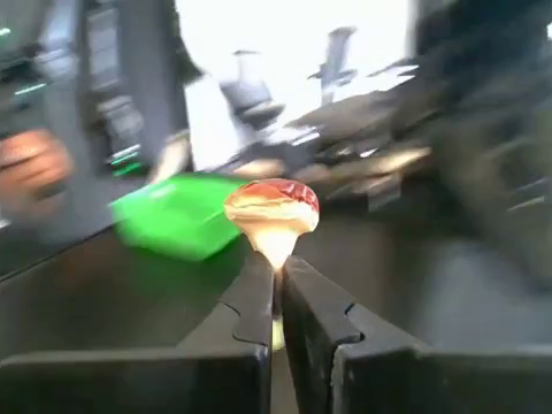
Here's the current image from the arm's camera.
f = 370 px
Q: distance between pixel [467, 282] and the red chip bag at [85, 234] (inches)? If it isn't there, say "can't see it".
can't see it

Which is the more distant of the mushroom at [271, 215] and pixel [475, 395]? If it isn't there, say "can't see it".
The mushroom at [271, 215] is more distant.

